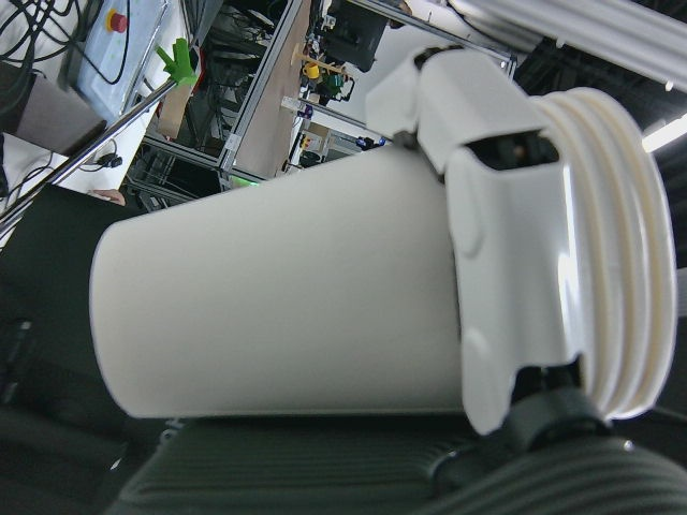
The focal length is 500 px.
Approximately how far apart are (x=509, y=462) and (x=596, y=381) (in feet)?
0.080

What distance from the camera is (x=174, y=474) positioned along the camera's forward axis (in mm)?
89

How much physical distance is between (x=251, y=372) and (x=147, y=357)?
0.085ft

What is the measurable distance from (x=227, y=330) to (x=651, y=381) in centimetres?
8.4

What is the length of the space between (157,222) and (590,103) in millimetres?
99

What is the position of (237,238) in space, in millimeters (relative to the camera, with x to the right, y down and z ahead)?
(-24, -5, 113)

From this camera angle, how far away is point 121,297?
11.7 cm

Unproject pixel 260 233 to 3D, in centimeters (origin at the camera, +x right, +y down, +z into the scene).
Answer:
(-1.9, -0.6, 11.2)

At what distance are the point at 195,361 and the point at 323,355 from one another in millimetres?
30

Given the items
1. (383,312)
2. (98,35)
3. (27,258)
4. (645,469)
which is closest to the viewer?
(645,469)

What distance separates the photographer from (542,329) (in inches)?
2.92

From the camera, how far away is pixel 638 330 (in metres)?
0.084

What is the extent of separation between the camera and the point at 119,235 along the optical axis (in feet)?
0.406

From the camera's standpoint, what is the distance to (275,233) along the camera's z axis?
11.1cm

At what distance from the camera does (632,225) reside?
0.268 ft

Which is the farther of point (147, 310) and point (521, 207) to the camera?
point (147, 310)

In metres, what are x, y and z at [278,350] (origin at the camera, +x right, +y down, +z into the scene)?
(-0.014, 0.019, 0.107)

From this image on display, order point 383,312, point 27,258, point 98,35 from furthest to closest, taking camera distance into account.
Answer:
point 98,35
point 27,258
point 383,312

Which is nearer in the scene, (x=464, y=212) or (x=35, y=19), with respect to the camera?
(x=464, y=212)

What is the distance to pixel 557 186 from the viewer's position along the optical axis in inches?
2.91

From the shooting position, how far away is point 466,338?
0.084m

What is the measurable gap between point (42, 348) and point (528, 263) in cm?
53.2

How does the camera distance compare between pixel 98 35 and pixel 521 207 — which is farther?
pixel 98 35
